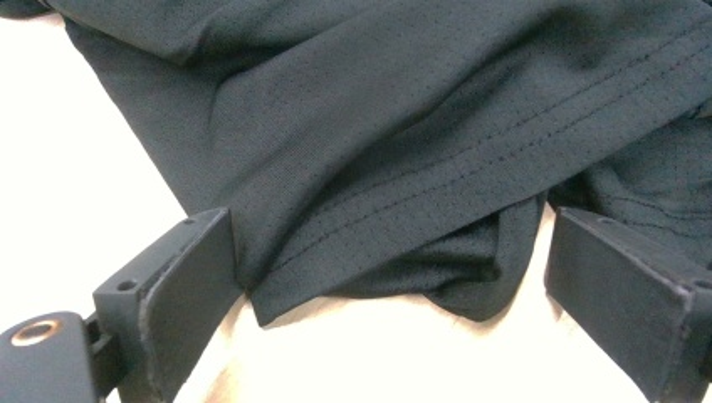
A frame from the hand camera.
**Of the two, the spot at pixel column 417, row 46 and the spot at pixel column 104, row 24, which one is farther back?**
The spot at pixel column 104, row 24.

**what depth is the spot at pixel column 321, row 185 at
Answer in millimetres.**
About 88 millimetres.

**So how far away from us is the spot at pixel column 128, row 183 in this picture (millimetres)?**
About 102 millimetres.

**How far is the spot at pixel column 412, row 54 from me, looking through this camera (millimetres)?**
About 90 millimetres.

